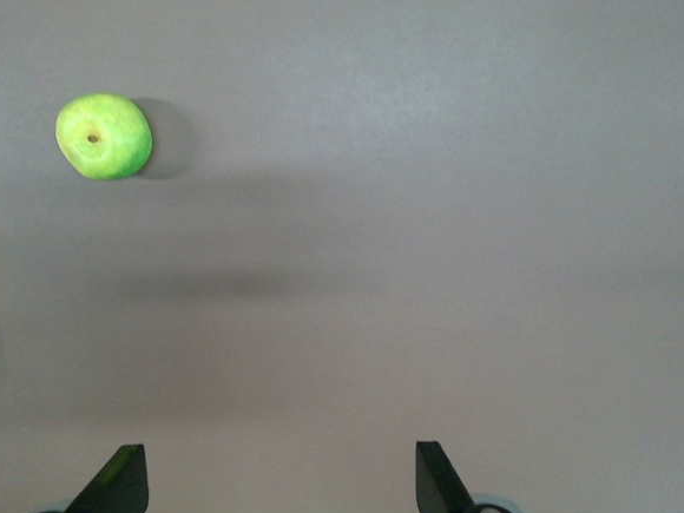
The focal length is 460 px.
hmm, the apple located at (103, 132)... left of my hand or right? left
How far in front of the tool tip does the apple located at (103, 132) sit along the gripper's pointing direction, ignoring sideways offset, in inches? Just the number. 10.6
In the wrist camera image, does the gripper need to move up or down to point straight at the apple located at (103, 132)? up
